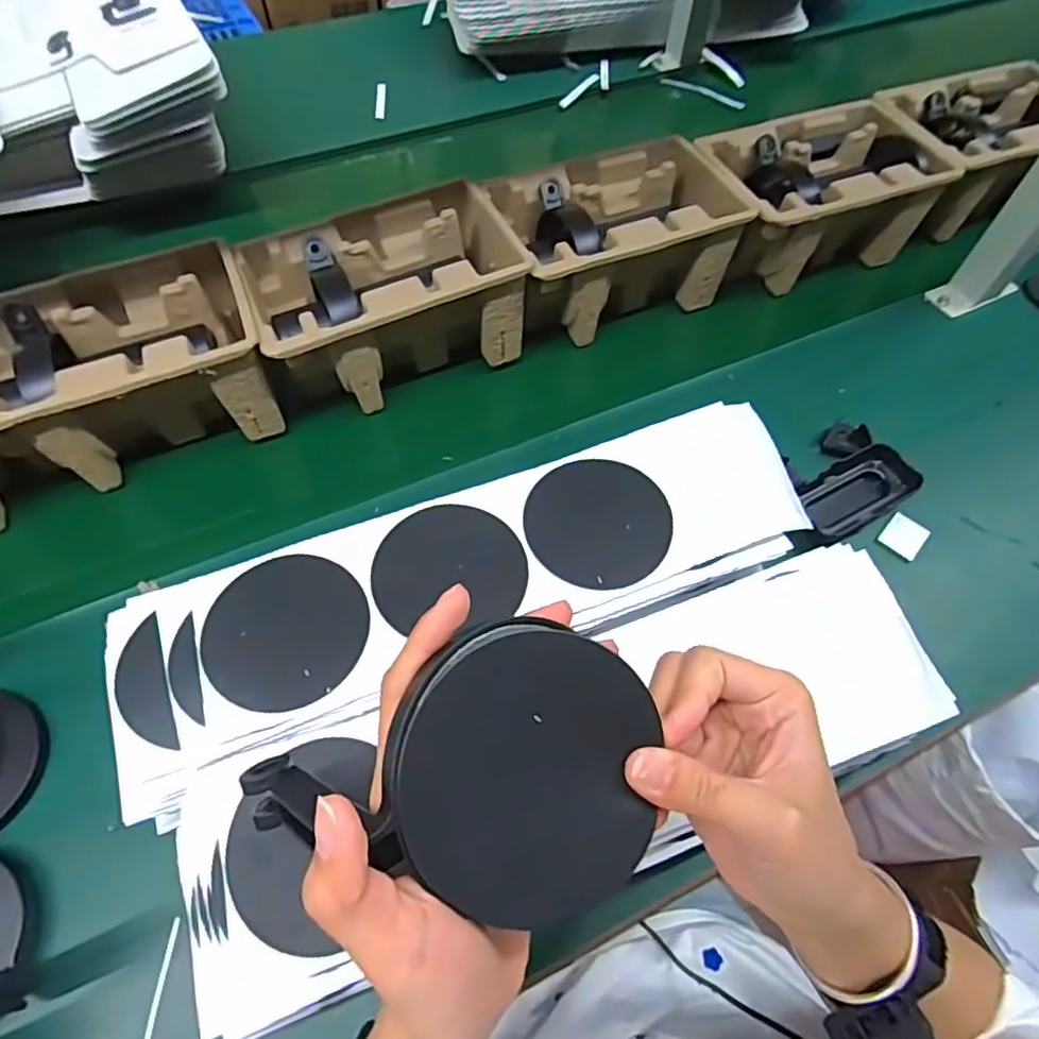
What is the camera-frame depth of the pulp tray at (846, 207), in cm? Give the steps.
Edge pixels: (748, 226), (963, 173)
Real span parallel to the image plane: about 22.9 cm
Span in pixels = sqrt((963 - 748)^2 + (226 - 173)^2) = 221 px
Focal length: about 640 px
Depth = focal length * real span / span in pixels = 640 * 22.9 / 221 = 66.3 cm
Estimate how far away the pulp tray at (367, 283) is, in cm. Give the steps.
Edge pixels: (260, 343), (534, 261)
Real span parallel to the image plane: about 25.4 cm
Span in pixels = sqrt((534 - 260)^2 + (343 - 261)^2) = 286 px
Depth = focal length * real span / span in pixels = 640 * 25.4 / 286 = 56.8 cm
